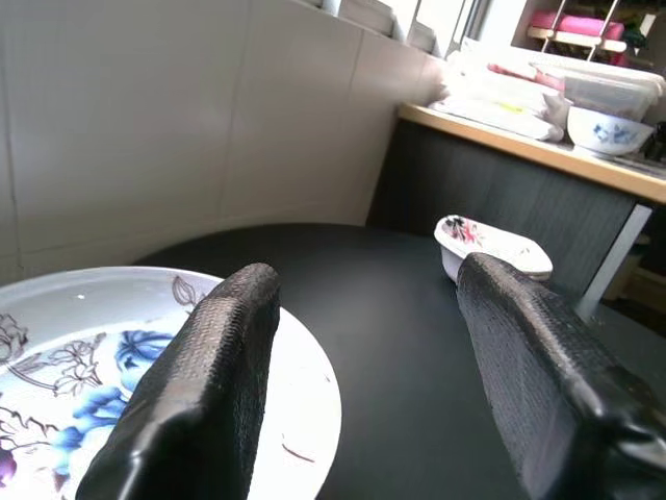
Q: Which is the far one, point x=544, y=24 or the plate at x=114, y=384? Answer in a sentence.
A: I'd go with point x=544, y=24.
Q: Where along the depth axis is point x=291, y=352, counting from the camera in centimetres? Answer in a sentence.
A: The depth is 26.2cm.
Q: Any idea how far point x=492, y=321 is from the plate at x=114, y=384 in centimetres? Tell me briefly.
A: Best guess: 22.1cm.
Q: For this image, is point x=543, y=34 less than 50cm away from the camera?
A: no
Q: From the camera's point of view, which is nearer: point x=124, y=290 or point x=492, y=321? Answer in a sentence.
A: It's point x=492, y=321.
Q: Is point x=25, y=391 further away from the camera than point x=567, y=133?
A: no
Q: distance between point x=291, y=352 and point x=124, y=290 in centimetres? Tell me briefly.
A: Around 12.3cm.
